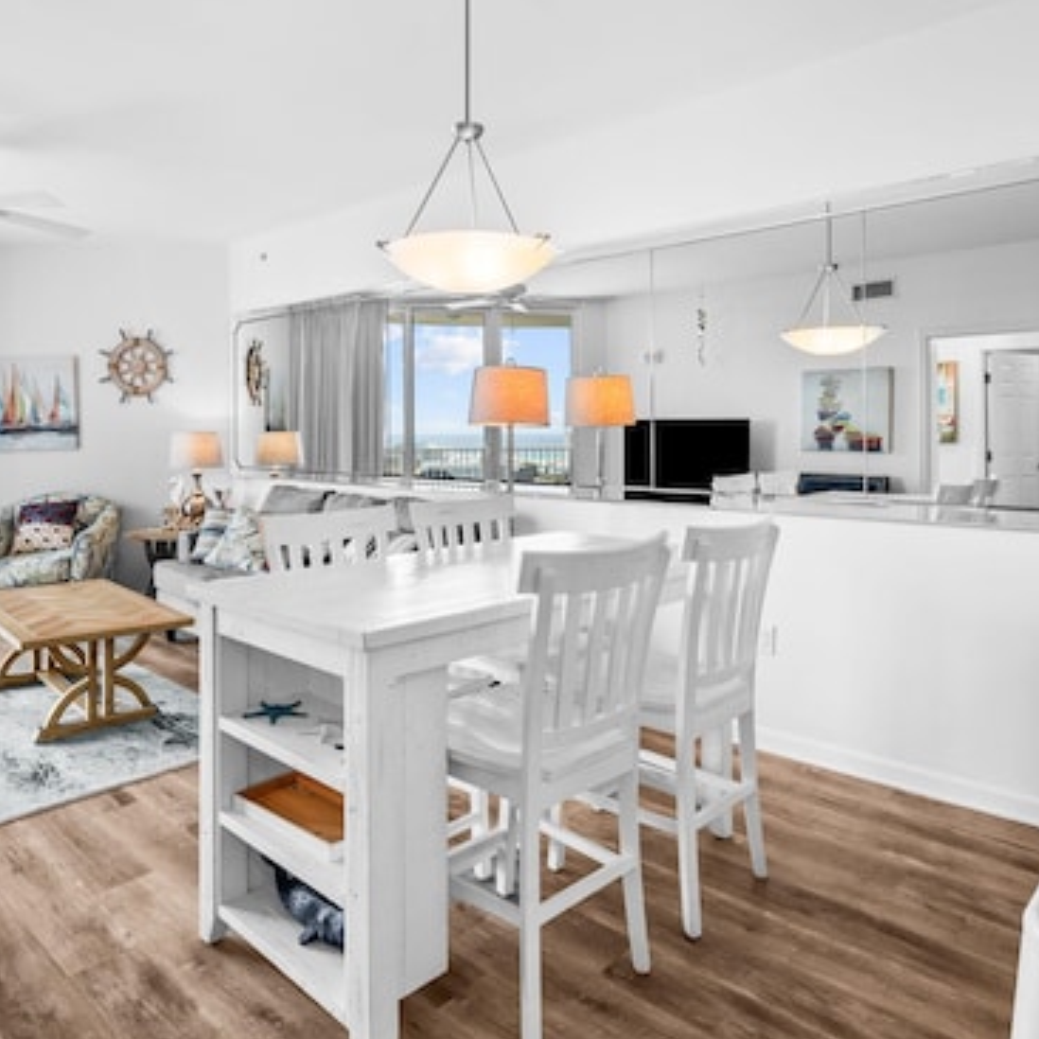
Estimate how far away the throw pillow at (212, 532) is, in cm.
530.3
